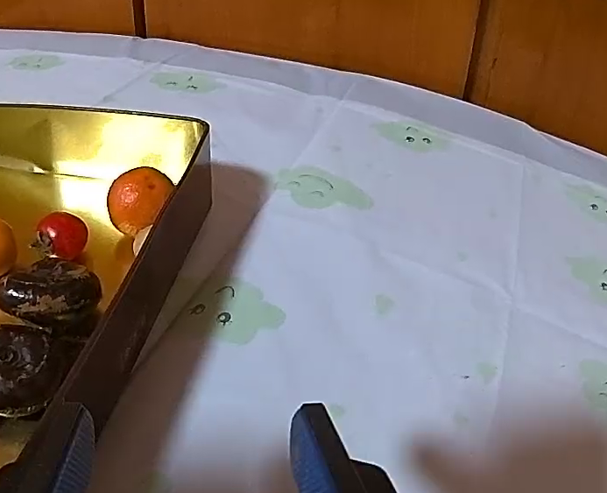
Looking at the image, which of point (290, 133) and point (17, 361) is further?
point (290, 133)

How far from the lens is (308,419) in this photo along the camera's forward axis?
4.44 inches

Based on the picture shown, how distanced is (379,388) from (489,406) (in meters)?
0.06

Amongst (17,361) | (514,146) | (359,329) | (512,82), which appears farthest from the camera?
(512,82)

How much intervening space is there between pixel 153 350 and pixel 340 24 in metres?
0.39

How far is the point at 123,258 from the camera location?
28.2 centimetres

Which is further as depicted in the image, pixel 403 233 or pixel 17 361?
pixel 403 233

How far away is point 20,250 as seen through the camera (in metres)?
0.28

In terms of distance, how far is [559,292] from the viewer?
1.024ft

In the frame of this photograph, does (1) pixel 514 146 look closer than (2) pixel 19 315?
No

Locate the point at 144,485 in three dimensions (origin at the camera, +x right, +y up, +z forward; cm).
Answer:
(-5.9, -9.4, 18.9)

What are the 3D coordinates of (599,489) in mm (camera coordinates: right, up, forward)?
(148, -110, 212)

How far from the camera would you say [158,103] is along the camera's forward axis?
1.400 feet

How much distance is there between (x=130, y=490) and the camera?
0.610 feet

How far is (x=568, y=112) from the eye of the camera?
0.47 m

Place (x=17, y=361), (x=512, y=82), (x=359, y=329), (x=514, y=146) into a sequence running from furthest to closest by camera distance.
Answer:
(x=512, y=82)
(x=514, y=146)
(x=359, y=329)
(x=17, y=361)

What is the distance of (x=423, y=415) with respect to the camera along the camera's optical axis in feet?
0.76

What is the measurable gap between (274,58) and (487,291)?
0.36 m

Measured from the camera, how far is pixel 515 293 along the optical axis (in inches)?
11.99

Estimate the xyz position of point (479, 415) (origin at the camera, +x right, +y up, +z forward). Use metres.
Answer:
(0.086, -0.077, 0.237)

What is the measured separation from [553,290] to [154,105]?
0.33 metres

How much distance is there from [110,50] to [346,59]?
0.813 ft

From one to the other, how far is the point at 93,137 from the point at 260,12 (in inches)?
11.15
